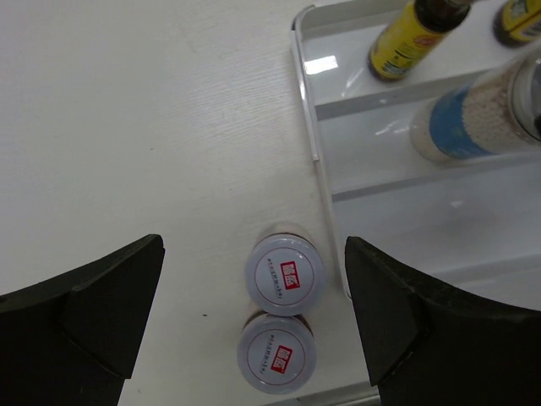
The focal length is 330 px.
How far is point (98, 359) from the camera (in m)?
0.096
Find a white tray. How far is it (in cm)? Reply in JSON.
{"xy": [462, 223], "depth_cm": 32.5}
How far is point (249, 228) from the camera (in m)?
0.343
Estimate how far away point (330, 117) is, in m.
0.324
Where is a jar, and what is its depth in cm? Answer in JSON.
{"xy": [284, 272], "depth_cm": 24.8}
